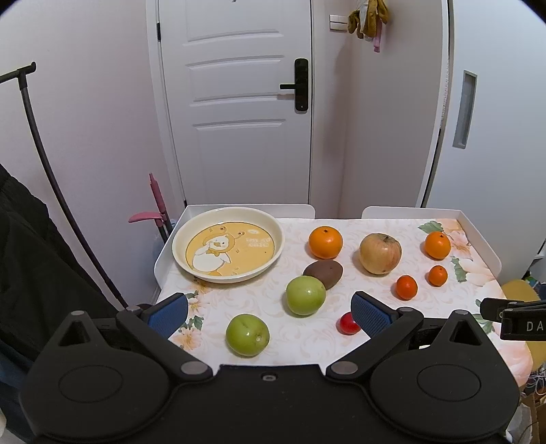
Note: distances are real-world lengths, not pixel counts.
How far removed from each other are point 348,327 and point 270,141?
1.168 metres

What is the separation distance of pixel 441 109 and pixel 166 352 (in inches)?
25.24

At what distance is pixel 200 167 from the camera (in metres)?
1.397

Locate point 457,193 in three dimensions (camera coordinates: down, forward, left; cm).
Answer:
(-11.8, 55.3, -51.9)

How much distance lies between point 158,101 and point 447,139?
4.316 feet

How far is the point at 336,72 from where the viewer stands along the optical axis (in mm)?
1038

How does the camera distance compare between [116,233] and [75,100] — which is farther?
[116,233]

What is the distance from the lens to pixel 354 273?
41.5 cm

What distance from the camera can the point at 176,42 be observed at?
37.35 inches

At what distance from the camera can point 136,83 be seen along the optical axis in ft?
3.039

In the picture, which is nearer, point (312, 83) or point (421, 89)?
point (421, 89)

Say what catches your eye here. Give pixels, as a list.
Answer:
- plate (228, 274)

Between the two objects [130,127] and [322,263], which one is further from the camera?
[130,127]

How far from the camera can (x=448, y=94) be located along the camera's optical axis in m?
0.402

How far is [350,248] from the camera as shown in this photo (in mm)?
466

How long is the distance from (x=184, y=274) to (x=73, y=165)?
622 mm

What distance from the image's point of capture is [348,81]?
41.71 inches

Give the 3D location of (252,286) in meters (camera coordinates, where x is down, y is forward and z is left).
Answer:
(0.080, 0.401, 0.026)
